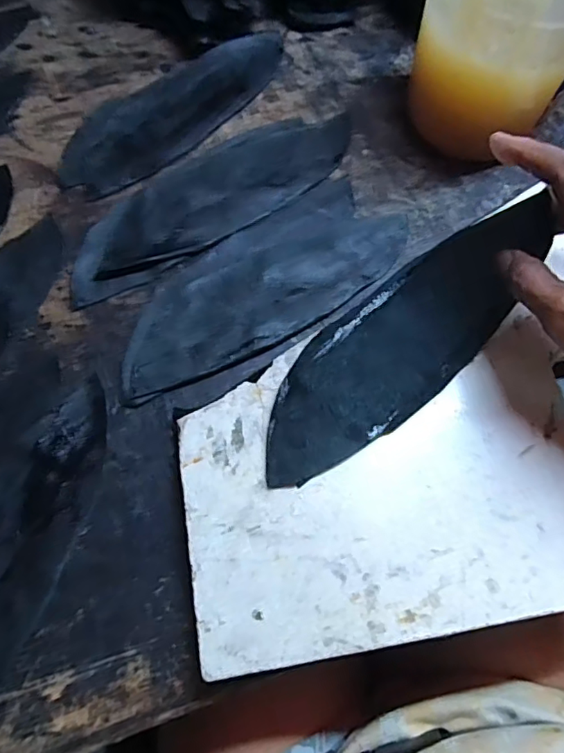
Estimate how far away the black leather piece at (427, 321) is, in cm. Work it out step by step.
Endpoints: (265, 451), (555, 227)
Physical size ≈ 20.5 cm
Size in the image = √((555 − 265)² + (451 − 227)²) = 366 px
Focal length ≈ 540 px
Depth = focal length × physical size ÷ size in the image = 540 × 20.5 ÷ 366 = 30.2 cm
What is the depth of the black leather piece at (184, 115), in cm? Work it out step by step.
Endpoints: (58, 174), (279, 63)
Physical size ≈ 19.7 cm
Size in the image = √((279 − 58)² + (174 − 63)²) = 247 px
Depth = focal length × physical size ÷ size in the image = 540 × 19.7 ÷ 247 = 43.1 cm
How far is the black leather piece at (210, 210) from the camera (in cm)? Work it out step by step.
Endpoints: (72, 272), (348, 121)
Physical size ≈ 22.6 cm
Size in the image = √((348 − 72)² + (272 − 121)²) = 315 px
Depth = focal length × physical size ÷ size in the image = 540 × 22.6 ÷ 315 = 38.7 cm
